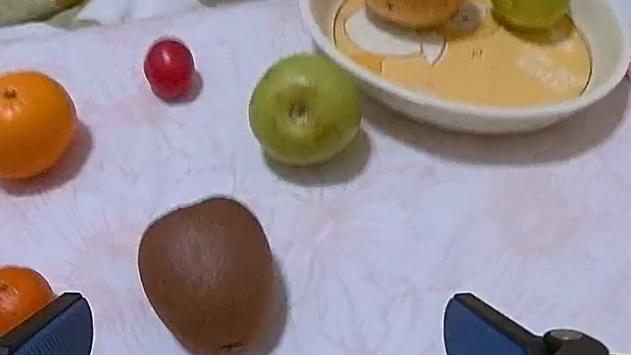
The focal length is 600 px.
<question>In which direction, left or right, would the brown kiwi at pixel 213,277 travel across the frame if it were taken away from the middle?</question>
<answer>left</answer>
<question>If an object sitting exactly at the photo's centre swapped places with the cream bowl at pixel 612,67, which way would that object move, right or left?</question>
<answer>right</answer>
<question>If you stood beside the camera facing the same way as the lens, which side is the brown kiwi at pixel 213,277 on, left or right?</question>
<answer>left</answer>
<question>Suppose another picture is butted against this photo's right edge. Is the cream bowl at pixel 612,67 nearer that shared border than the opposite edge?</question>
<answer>yes</answer>
